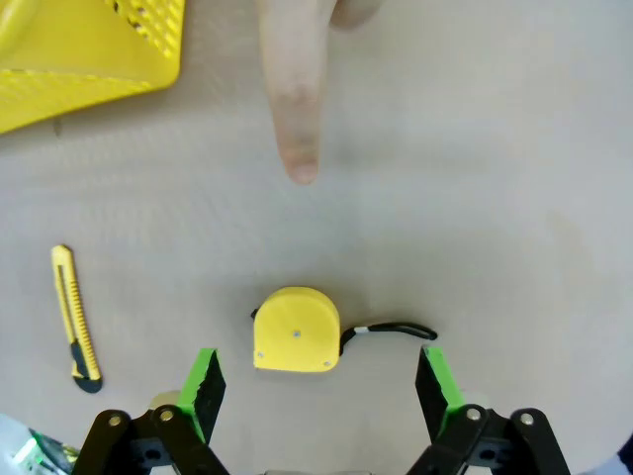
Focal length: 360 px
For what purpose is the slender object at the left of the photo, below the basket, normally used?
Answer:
Cutting materials
Measure the small rounded yellow tape measure at pixel <296, 331> to the point at <261, 429>, straight line. A rough figure will do.
Answer:
112 millimetres
Which object lies further away from the lens, the point at <125, 32> or the small rounded yellow tape measure at pixel <296, 331>?
Answer:
the small rounded yellow tape measure at pixel <296, 331>
Is the point at <328, 304> in front of the point at <261, 429>, as seen from the camera?
Answer:
yes
How far is the point at <61, 162> from me, looking through this camera? A rough figure will do.
Answer:
248 millimetres
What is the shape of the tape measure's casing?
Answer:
Squarish with a rounded top
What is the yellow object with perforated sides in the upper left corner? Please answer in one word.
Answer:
Basket
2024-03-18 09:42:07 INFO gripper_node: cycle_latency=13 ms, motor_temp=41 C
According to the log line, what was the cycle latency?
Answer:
13 ms
